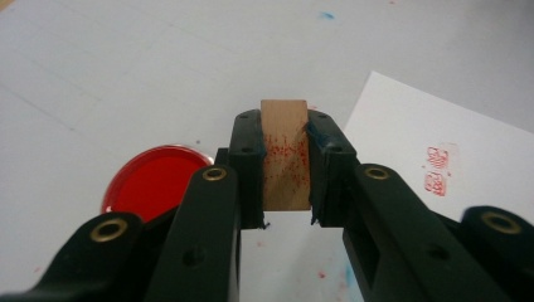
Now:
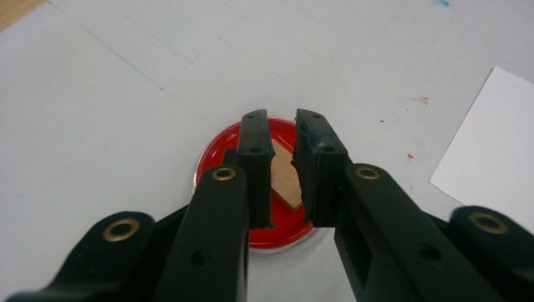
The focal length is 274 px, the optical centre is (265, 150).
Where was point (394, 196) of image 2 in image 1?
on the gripper
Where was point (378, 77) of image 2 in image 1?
[272, 92]
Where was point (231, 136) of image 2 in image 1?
[133, 168]
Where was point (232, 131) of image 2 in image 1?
[134, 163]
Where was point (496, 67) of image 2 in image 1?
[373, 71]
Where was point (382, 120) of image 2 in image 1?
hidden
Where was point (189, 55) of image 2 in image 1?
[97, 93]
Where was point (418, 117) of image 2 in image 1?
hidden
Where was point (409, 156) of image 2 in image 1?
hidden
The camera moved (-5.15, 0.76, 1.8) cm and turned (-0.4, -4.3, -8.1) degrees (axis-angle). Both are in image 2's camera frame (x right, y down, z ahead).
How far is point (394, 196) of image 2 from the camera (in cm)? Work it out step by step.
In image 1: it moves with the camera, so can't triangulate
Estimated depth ≈ 6.9 cm
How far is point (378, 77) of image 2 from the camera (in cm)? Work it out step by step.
In image 1: (272, 92)
Lens distortion: small
Without the rotation = (272, 92) rotated by (0.4, 4.3, 8.1) degrees = (301, 93)
Disparity in x = 301 - 378 = -77 px
Pixels from centre = 301 - 265 = 36 px
Depth = (focal length × move right - pixels from centre × move ahead) / disparity = (274 × (-5.15) - 36 × 1.8) / (-77) = (-1411.1 - 64.8) / (-77) = -1475.9 / (-77) = 19.2 cm
